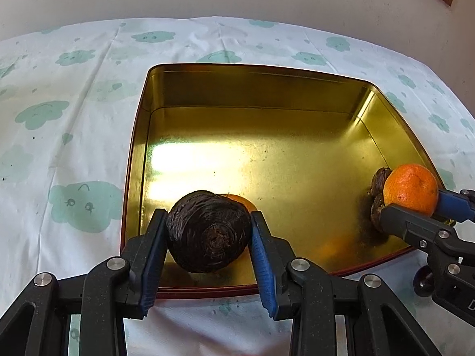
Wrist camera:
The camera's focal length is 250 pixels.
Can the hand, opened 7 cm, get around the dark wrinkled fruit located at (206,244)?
yes

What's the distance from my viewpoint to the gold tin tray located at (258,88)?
22.9 cm

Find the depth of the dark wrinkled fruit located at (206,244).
10.1 cm

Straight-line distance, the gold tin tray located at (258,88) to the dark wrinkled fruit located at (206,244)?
17.0 cm

